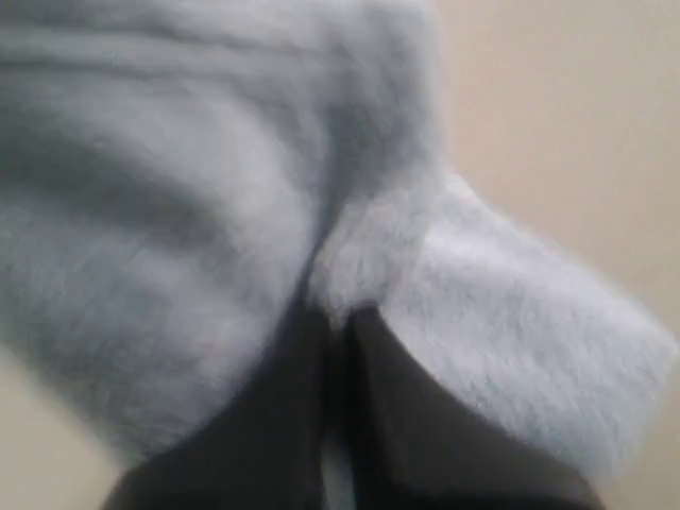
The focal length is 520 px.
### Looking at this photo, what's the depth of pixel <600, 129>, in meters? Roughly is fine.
0.31 m

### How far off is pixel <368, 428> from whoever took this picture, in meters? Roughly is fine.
0.08 m

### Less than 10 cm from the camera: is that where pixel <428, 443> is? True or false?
true

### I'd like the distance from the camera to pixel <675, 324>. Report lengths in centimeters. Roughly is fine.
25 cm

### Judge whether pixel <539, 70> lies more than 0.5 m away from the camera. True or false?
false

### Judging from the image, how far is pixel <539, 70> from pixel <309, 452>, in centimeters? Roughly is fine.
34 cm

